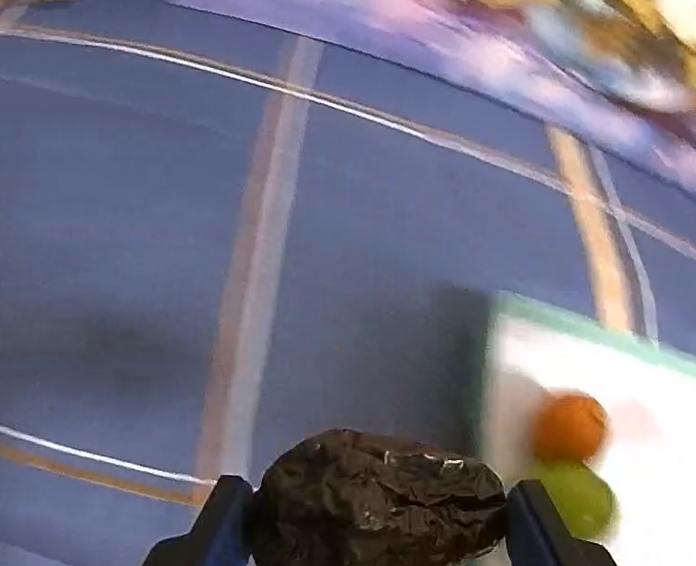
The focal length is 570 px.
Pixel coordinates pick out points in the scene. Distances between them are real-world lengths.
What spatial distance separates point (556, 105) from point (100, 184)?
1.056 feet

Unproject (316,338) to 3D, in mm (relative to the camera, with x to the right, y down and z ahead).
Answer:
(-14, 24, 244)

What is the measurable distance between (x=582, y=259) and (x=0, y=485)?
32.5cm

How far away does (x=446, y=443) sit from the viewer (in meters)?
0.239

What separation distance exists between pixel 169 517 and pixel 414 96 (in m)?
0.291

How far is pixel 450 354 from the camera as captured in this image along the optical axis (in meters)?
0.262

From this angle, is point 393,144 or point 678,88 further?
point 678,88

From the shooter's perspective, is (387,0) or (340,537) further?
(387,0)

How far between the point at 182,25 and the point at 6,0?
128 millimetres

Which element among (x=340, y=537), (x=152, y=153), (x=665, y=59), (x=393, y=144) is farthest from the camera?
(x=665, y=59)

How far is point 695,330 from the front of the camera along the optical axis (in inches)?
13.41

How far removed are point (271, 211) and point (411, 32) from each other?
0.179 meters

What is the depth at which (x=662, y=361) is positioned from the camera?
0.285 m

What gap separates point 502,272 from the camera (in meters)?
0.298

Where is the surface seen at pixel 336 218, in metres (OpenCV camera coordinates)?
(-0.006, -0.032, 0.280)

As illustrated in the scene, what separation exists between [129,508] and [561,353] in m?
0.222

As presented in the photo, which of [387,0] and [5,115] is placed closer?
[5,115]

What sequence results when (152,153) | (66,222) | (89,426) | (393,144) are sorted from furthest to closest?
(393,144)
(152,153)
(66,222)
(89,426)

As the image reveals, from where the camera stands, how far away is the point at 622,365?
0.944 ft

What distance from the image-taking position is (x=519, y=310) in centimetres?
25.8

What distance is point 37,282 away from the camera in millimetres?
213

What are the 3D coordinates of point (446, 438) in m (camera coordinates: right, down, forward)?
(0.043, 0.068, 0.240)

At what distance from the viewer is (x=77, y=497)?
178mm
